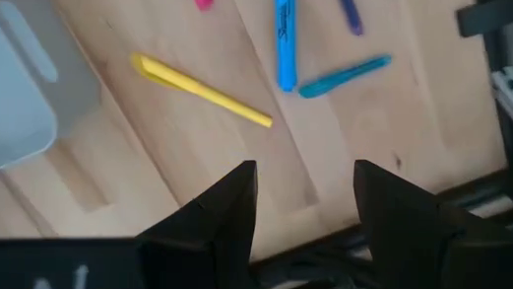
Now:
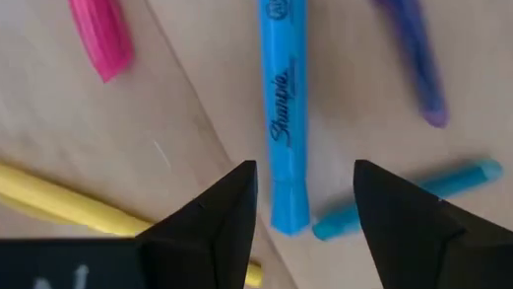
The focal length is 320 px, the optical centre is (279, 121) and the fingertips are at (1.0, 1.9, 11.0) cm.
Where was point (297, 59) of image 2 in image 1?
out of view
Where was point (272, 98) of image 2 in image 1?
[279, 16]
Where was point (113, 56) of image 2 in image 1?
[205, 0]
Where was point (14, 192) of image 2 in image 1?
[151, 68]
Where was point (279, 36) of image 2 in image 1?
out of view
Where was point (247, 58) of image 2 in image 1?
[266, 0]
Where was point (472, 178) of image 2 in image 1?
[377, 61]
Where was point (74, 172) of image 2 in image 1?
[177, 60]
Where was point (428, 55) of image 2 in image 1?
out of view
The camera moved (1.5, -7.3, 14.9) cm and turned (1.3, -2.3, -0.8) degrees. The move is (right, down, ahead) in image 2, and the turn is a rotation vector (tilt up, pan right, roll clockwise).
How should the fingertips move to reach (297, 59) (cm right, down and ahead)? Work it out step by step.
Same point in image 1: out of view, so can't triangulate
Depth ≈ 11.8 cm
Right of the camera = (x - centre x) * depth / focal length = (297 - 279) * 11.8 / 320 = 0.7 cm
Down from the camera = (y - centre y) * depth / focal length = (59 - 121) * 11.8 / 320 = -2.3 cm
Offset = (right, down, depth) - fingertips = (0.7, -2.3, 11.8) - (1.0, 1.9, 11.0) = (-0.3, -4.2, 0.8) cm
Between the fingers? no
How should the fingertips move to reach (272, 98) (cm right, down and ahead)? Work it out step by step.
Same point in image 1: (279, 16)
Lens distortion: small
Without the rotation = (279, 16) rotated by (-1.3, 2.3, 0.8) degrees = (293, 24)
Disparity in y = 24 - 98 = -74 px
Pixels from centre = 24 - 121 = -97 px
Depth = (focal length * move down - pixels from centre * move ahead) / disparity = (320 * (-7.3) - (-97) * 14.9) / (-74) = (-2336 - (-1445.3)) / (-74) = -890.7 / (-74) = 12.0 cm
Right of the camera = (x - centre x) * depth / focal length = (272 - 279) * 12.0 / 320 = -0.3 cm
Down from the camera = (y - centre y) * depth / focal length = (98 - 121) * 12.0 / 320 = -0.9 cm
Offset = (right, down, depth) - fingertips = (-0.3, -0.9, 12.0) - (1.0, 1.9, 11.0) = (-1.3, -2.8, 1.0) cm
Between the fingers? no
